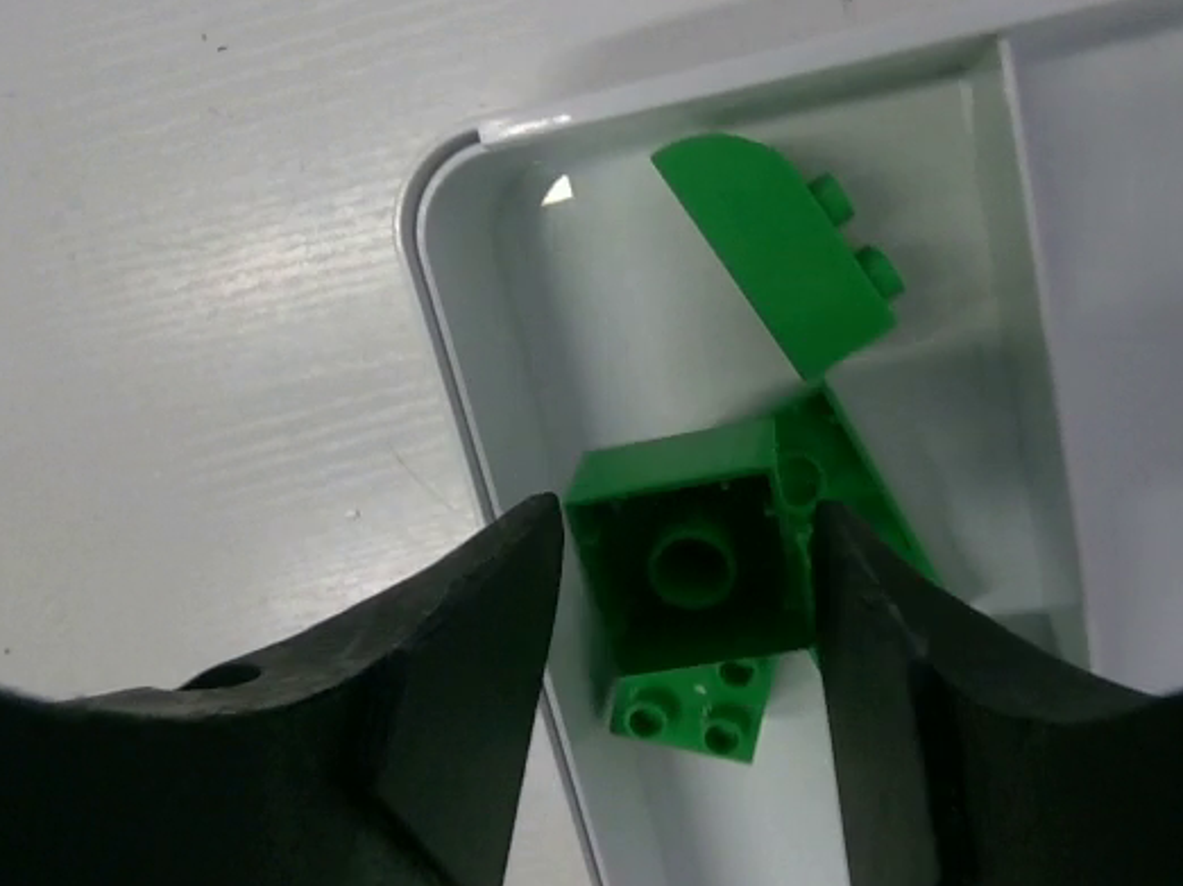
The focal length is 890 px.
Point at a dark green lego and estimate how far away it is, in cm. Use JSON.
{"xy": [821, 291], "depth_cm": 15.3}
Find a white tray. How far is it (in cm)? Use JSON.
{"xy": [1143, 393], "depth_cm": 18.3}
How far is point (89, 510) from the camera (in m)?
0.214
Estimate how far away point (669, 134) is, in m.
0.169
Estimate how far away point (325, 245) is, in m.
0.194
